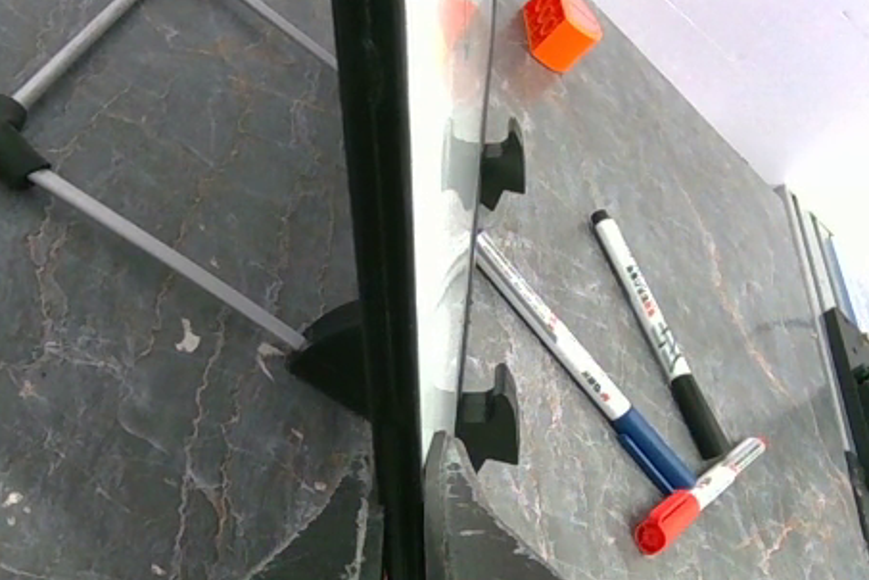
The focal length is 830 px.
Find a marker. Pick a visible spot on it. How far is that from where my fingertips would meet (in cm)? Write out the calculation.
Where the fingertips would meet: pixel (407, 454), depth ≈ 14.9 cm
Marker: pixel (706, 433), depth ≈ 38.0 cm
Forward = object depth - fingertip depth = 38.0 - 14.9 = 23.1 cm
Right of the fingertips ≈ 13.4 cm
Down from the fingertips ≈ 1.9 cm
Distance = √(forward² + right² + down²) = √(23.1² + 13.4² + 1.9²) = 26.8 cm
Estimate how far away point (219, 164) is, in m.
0.265
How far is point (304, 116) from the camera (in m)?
0.312
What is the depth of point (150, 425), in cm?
19.7
